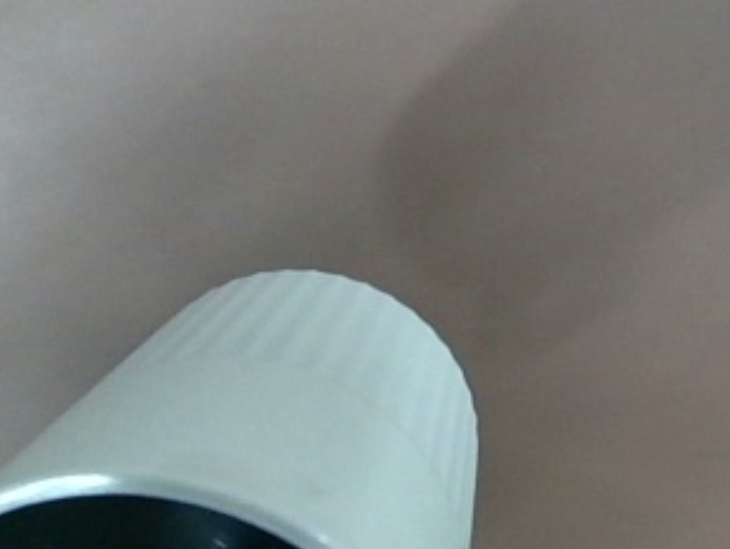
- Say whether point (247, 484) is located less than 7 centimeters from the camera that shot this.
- no
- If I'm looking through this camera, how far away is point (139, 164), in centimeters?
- 29.1 centimeters
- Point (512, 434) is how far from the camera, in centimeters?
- 31.2 centimeters
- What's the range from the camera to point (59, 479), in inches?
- 5.1 inches
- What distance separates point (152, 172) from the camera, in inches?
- 11.5 inches
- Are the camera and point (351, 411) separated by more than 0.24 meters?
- no
